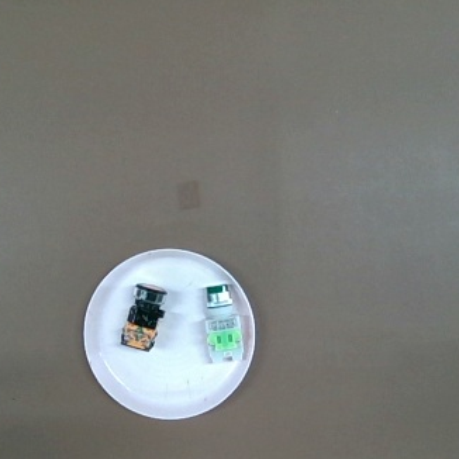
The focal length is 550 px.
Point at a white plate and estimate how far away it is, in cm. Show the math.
Position in the image: (171, 380)
Edge pixels: (85, 334), (255, 334)
Span in pixels = 255 - 85 = 170 px
Real span ~ 18.5 cm
Distance from the camera = focal length * real span / span in pixels = 550 * 18.5 / 170 = 59.9 cm
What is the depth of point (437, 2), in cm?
56.8
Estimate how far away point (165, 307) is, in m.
0.60
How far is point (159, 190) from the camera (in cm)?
59.3
